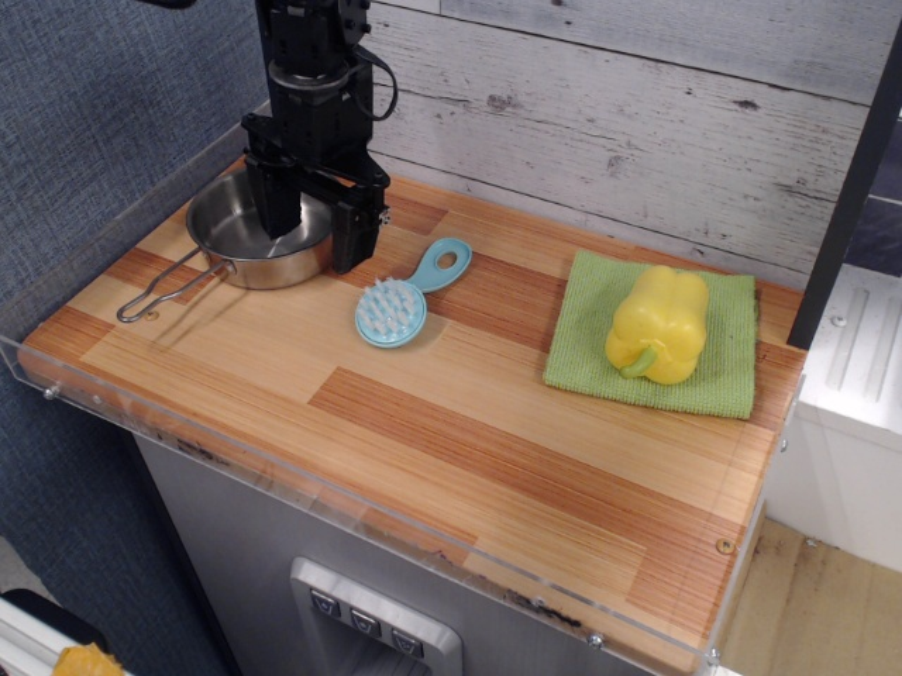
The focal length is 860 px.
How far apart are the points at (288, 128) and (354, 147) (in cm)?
3.7
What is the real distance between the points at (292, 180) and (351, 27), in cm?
9.7
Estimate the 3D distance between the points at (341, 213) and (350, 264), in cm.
3.4
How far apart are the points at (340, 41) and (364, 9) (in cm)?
2.6
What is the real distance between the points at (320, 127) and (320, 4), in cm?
5.9
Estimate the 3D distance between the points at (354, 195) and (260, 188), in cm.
6.5
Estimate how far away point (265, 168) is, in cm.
47.2
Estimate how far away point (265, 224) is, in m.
0.497
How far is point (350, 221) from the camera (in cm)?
44.8
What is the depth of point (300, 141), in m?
0.441
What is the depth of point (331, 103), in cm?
43.1
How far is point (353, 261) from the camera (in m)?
0.470
